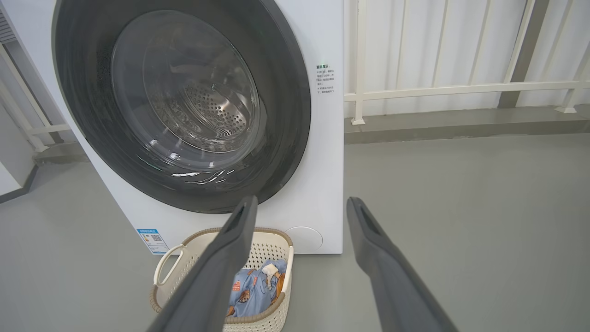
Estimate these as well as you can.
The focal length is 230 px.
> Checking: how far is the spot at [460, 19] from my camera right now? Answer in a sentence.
The distance between the lens and the spot at [460, 19] is 0.95 metres.
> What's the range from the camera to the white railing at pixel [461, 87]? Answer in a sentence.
In this image, the depth of the white railing at pixel [461, 87] is roughly 1.06 metres.
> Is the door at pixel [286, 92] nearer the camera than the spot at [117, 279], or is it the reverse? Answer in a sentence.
The door at pixel [286, 92] and the spot at [117, 279] differ in depth, and the closer of them is the door at pixel [286, 92].
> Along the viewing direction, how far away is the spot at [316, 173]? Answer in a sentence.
In this image, the depth of the spot at [316, 173] is roughly 0.47 metres.
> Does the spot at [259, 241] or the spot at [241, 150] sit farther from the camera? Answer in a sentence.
Of the two, the spot at [259, 241] and the spot at [241, 150], the farther is the spot at [259, 241].
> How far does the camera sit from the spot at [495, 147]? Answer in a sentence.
Relative to the camera, the spot at [495, 147] sits at a depth of 0.97 metres.
